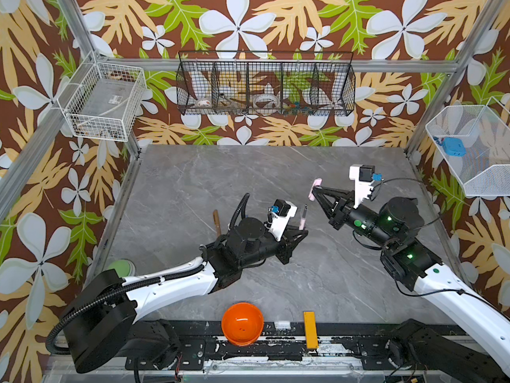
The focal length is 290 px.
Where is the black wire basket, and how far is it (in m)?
(215, 82), 0.984 m
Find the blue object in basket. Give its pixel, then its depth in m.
(452, 146), 0.869 m
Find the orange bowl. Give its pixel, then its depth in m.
(242, 323), 0.788 m
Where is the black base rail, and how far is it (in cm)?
(278, 343), 77.7 cm
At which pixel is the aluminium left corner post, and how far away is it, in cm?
(78, 21), 83.7 cm
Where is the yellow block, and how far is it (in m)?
(310, 323), 0.799 m
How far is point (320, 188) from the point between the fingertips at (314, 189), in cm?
1.4
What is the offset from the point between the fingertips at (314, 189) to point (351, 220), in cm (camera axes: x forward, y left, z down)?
-6.3, -6.8, 6.6
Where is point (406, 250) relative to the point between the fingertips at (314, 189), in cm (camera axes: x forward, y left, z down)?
-11.8, -16.0, 11.7
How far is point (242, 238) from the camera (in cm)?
57.8
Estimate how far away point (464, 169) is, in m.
0.938
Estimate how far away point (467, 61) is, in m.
0.920
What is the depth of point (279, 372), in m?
0.736
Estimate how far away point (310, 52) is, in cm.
93.1
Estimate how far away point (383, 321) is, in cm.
80.9
